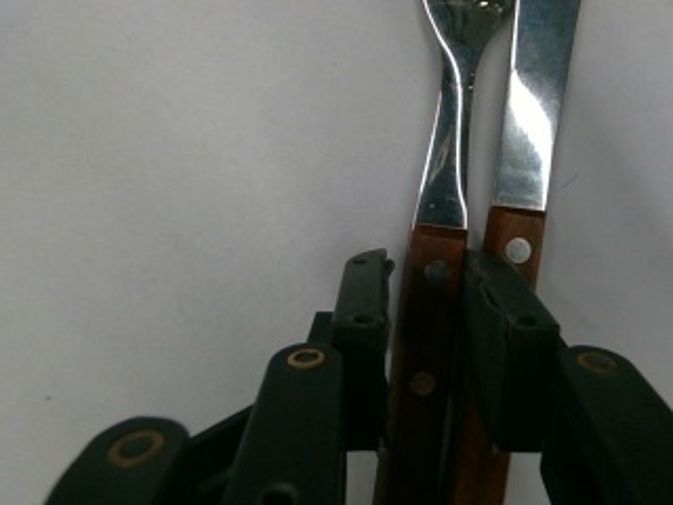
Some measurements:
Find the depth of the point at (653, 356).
11.3 centimeters
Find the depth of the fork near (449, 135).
10.7 centimeters
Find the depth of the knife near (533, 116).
10.5 centimeters
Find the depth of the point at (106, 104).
11.2 centimeters
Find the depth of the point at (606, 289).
11.1 centimeters
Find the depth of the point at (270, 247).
11.4 centimeters
